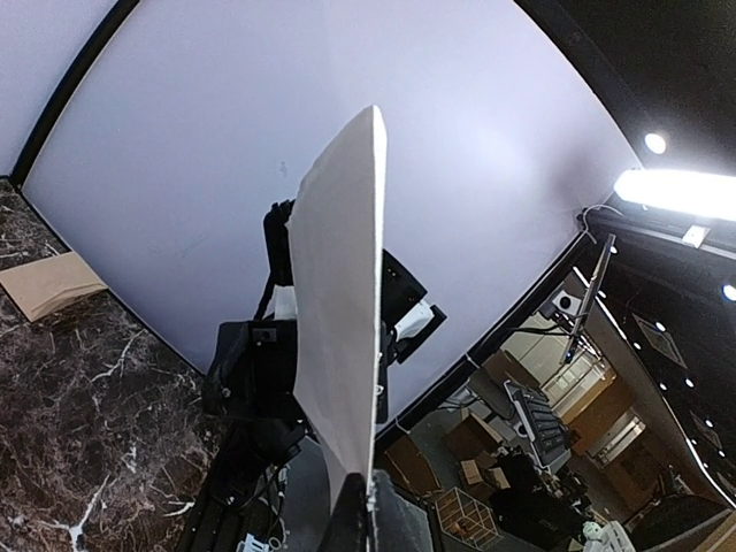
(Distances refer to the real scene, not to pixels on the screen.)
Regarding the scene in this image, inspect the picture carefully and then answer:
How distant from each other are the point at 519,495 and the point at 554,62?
3.350 m

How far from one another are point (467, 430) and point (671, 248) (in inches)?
134.69

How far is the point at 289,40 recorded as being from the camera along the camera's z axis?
618 mm

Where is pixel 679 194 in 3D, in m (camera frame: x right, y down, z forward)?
(0.443, -0.114, 0.412)

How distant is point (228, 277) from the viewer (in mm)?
721

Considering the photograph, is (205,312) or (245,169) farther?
(205,312)

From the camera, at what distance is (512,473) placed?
3.126m

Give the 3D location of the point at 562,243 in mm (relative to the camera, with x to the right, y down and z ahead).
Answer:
(405, -68, 709)

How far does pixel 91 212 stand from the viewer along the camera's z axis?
26.99 inches

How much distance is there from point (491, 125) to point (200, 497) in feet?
2.541

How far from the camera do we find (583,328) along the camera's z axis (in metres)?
0.560

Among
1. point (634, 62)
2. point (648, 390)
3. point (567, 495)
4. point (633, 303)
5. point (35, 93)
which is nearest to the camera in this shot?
point (35, 93)

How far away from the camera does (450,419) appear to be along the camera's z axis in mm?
3691

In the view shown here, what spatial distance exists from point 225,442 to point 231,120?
1.851 feet

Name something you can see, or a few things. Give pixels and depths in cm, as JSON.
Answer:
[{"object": "plain kraft-brown paper envelope", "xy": [48, 284], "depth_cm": 52.3}]

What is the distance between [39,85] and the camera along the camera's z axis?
55.3 centimetres

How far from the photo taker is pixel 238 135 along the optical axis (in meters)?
0.660

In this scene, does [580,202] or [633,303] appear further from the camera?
[633,303]
